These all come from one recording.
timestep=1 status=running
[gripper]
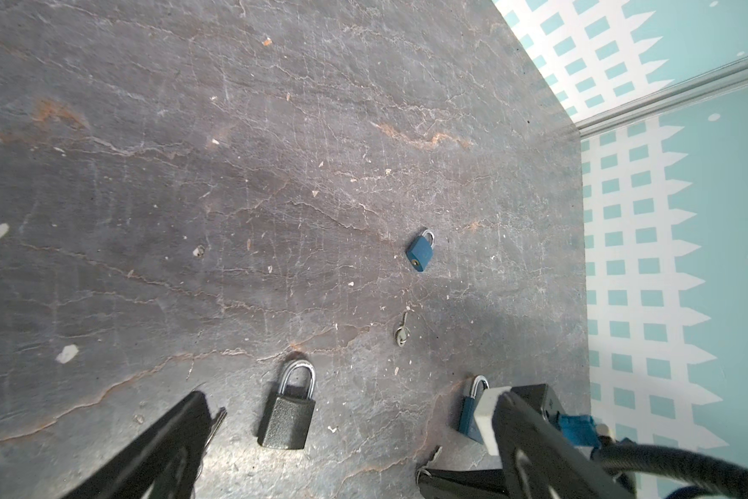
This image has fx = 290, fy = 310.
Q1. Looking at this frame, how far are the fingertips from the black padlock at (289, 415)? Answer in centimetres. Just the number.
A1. 11.1

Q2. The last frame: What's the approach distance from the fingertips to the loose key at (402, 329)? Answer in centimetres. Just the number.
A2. 14.5

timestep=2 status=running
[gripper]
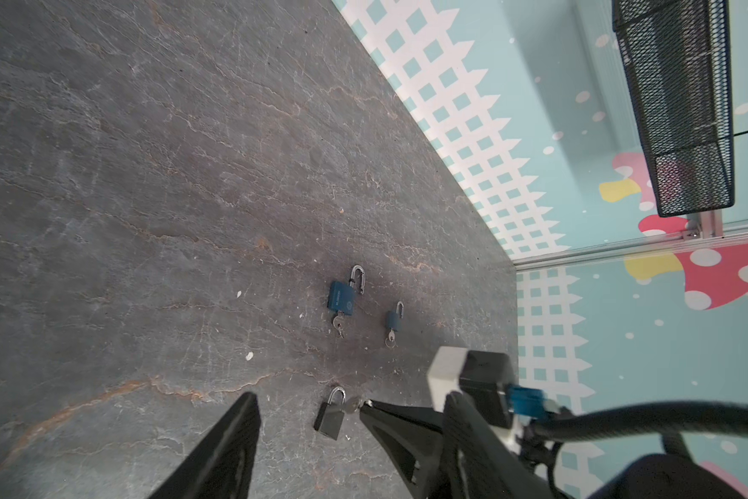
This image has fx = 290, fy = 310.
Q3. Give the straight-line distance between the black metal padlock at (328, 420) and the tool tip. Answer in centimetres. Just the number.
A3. 26.9

